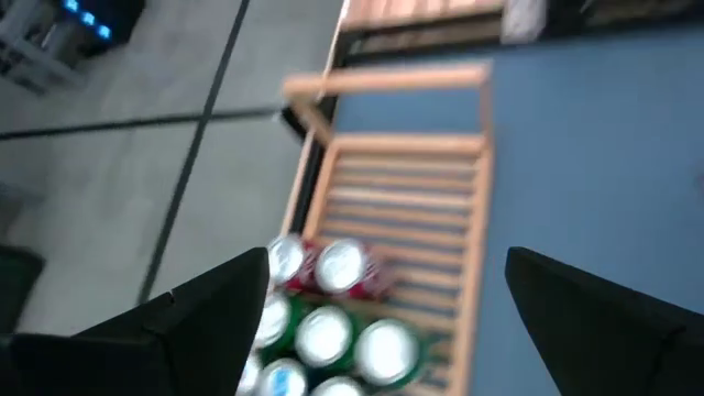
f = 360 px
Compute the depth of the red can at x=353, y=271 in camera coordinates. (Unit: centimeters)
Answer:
approximately 37.3 centimeters
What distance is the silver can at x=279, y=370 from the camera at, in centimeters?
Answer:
approximately 34.6 centimeters
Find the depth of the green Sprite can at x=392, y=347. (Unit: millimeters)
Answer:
approximately 326 millimeters
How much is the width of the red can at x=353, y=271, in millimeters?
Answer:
approximately 59 millimeters
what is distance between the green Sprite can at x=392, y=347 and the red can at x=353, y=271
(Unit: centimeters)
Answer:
approximately 8.5 centimeters
